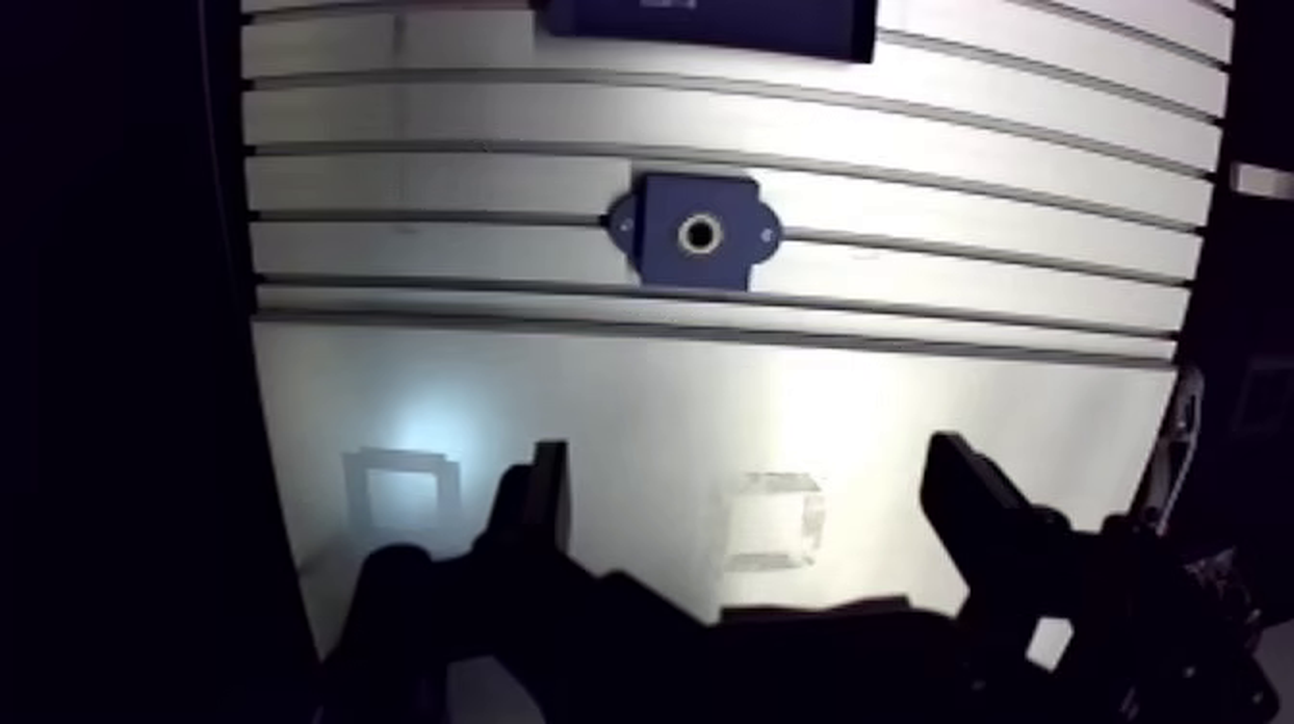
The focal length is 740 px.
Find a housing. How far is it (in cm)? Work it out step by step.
Pixel: (655, 208)
Edge pixels: (603, 226), (784, 234)
Size in pixels = sqrt((784 - 603)^2 + (234 - 226)^2) = 181 px
Actual size: about 12.5 cm
Depth = focal length * actual size / size in pixels = 740 * 12.5 / 181 = 51.1 cm
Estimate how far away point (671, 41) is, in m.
0.444
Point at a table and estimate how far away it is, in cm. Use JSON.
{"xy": [576, 395], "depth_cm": 54.6}
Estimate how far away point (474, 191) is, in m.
0.497
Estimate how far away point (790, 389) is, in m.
0.545
